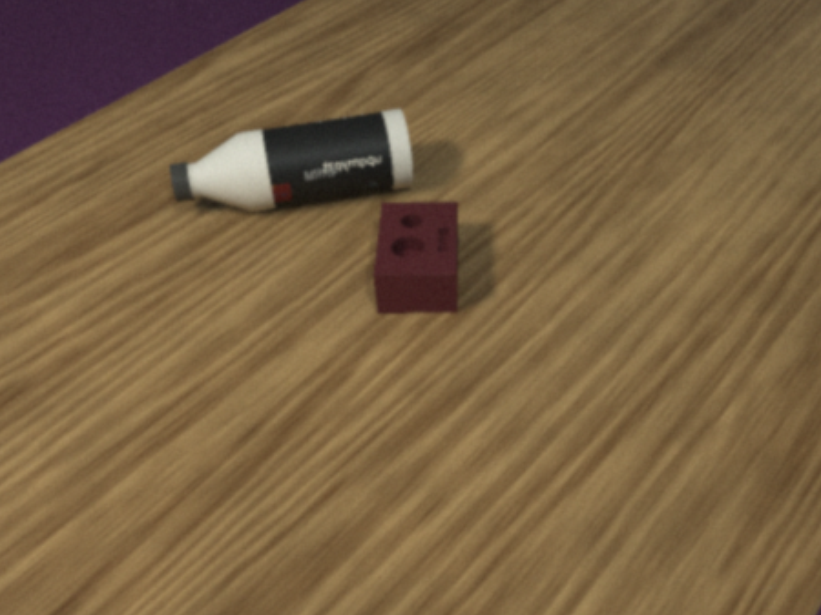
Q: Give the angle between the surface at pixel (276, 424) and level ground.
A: 0°.
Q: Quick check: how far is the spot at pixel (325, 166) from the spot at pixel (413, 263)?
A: 128 mm.
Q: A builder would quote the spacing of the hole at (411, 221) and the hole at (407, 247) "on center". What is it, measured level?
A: 29 mm.
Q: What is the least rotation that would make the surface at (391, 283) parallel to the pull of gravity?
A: 2°.
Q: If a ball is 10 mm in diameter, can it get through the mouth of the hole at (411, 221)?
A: Yes.
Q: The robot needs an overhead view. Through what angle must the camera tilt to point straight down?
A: 48°.
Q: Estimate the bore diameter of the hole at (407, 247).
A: 23 mm.
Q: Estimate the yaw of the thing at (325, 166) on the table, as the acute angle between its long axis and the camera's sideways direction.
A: 11°.
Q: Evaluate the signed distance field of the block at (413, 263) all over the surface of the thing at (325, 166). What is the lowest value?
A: 43 mm.
